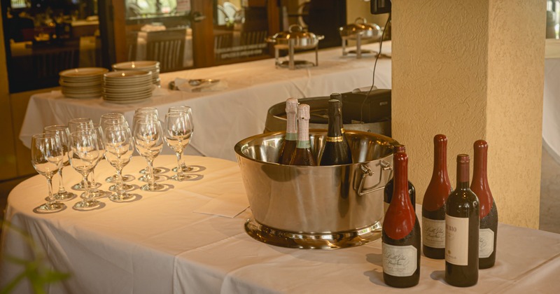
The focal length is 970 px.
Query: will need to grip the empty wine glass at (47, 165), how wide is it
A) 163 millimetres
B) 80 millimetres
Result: B)
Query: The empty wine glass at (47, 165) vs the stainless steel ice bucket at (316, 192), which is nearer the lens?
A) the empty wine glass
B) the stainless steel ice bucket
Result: B)
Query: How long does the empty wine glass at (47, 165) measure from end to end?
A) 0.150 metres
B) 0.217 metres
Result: B)
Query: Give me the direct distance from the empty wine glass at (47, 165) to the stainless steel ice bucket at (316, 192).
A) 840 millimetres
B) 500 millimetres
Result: A)
